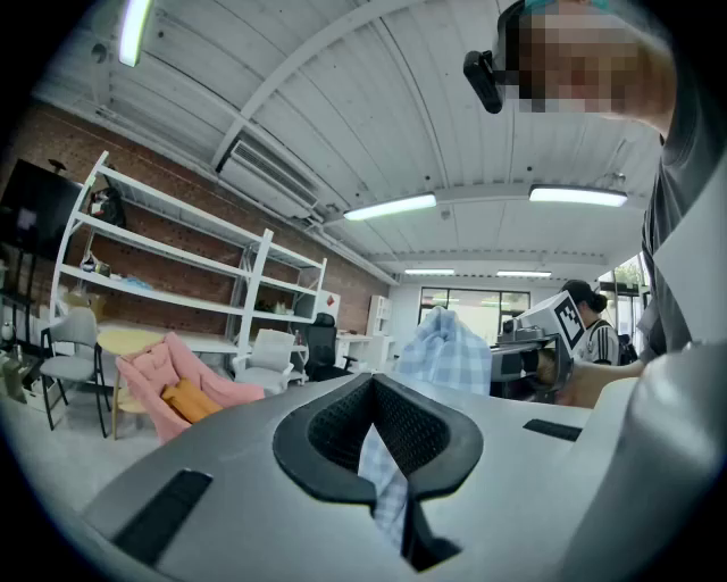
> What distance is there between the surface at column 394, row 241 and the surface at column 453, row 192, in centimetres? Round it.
191 cm
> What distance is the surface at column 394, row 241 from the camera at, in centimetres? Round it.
362 cm
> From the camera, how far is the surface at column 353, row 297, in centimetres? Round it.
445 cm
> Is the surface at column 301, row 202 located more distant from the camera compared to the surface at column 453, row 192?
Yes
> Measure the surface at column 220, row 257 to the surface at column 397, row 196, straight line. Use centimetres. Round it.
256 cm
